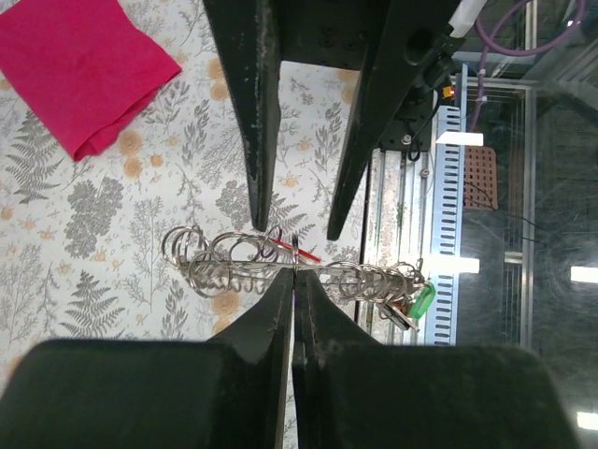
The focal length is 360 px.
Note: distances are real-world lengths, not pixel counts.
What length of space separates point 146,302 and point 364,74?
497 mm

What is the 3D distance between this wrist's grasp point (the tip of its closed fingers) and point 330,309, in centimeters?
5.3

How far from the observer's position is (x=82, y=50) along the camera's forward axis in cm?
57.3

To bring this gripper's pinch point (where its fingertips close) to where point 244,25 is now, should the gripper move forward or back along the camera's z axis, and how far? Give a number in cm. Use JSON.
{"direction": "back", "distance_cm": 4.5}

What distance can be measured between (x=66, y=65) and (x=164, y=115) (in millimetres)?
181

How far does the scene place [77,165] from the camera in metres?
0.56

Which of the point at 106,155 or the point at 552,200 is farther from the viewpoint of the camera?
the point at 106,155

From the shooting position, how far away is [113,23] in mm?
580

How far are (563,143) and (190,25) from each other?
59.8 centimetres

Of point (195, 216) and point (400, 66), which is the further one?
point (195, 216)

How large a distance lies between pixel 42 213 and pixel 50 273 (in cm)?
9.5

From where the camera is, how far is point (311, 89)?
0.55 m

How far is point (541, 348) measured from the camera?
46.7cm

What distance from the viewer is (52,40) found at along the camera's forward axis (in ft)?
1.91

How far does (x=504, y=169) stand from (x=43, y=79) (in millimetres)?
718

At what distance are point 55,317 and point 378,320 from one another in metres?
0.47

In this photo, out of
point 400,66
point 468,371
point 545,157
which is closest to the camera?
point 468,371

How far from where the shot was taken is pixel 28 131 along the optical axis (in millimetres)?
578

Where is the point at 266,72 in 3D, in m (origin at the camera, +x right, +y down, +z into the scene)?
(-0.011, -0.051, 0.117)

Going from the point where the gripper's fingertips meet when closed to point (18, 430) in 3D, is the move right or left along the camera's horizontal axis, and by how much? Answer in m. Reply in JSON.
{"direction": "left", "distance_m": 0.019}

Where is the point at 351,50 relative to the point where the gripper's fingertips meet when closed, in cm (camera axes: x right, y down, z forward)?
(2.5, -9.3, 0.0)

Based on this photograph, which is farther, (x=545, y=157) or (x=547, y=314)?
(x=545, y=157)

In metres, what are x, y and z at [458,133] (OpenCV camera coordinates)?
(0.226, -0.139, 0.520)

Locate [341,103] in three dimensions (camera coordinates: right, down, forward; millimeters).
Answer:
(60, -188, 542)

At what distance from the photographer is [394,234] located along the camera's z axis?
19.92 inches

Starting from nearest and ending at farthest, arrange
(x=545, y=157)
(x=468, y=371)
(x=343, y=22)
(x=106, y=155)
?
(x=468, y=371), (x=343, y=22), (x=545, y=157), (x=106, y=155)

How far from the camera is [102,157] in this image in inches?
22.05
